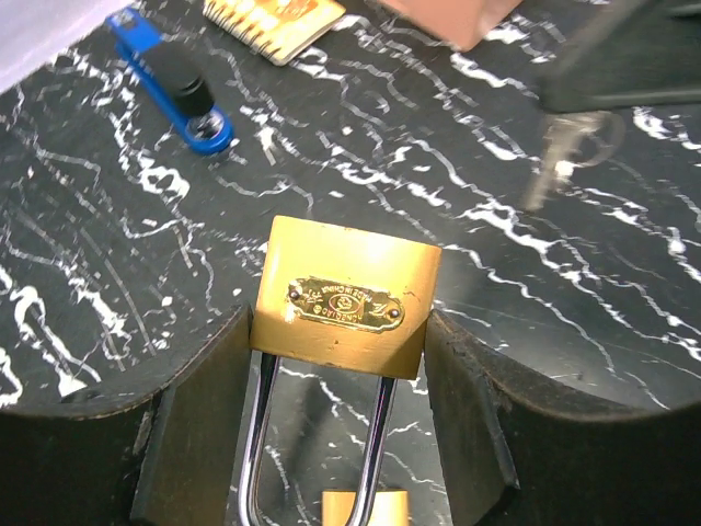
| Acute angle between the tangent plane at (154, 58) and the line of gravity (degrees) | 81 |
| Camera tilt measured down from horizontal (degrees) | 68 |
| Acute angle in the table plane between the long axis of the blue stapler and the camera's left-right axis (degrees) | 49 |
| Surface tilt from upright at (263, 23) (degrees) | 89 |
